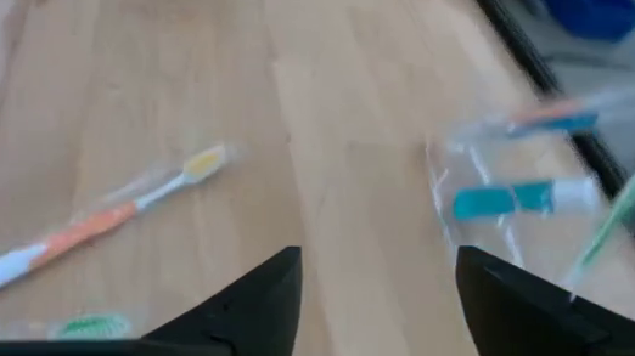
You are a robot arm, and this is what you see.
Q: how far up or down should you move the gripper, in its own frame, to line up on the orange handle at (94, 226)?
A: down by 4.2 centimetres
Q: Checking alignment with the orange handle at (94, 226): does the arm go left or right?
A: left
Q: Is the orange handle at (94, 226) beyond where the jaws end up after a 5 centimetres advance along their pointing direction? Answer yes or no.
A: yes
